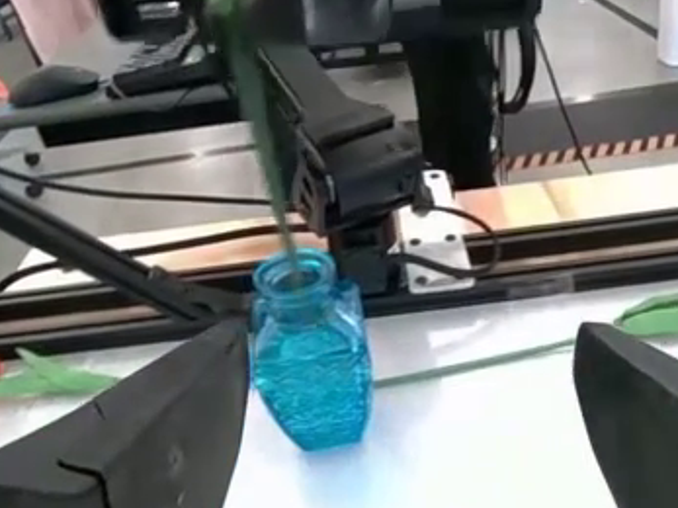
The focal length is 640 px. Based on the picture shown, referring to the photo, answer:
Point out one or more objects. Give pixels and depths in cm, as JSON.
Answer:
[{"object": "blue vase", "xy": [311, 364], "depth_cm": 35.7}]

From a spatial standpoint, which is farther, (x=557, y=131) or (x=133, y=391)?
(x=557, y=131)

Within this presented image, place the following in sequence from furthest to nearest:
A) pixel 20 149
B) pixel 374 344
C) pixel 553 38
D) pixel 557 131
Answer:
1. pixel 553 38
2. pixel 20 149
3. pixel 557 131
4. pixel 374 344

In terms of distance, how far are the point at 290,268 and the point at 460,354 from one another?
0.16 meters

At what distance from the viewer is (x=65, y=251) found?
0.47m

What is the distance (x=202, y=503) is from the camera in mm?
84

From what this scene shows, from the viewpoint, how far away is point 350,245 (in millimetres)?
469

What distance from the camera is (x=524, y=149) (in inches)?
101.12

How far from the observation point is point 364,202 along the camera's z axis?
420 mm

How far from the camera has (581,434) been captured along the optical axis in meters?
0.39

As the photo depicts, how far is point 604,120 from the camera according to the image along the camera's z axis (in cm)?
271.4

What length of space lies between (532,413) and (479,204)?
0.839 ft

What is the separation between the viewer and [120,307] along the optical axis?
556 mm

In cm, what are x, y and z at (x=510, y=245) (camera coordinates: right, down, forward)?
(14.7, -0.8, 53.7)

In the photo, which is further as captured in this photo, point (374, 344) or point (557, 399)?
point (374, 344)

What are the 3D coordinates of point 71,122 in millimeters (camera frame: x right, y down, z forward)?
(-364, -180, 872)

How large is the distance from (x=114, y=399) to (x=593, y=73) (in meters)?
3.51

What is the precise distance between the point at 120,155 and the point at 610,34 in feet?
9.25
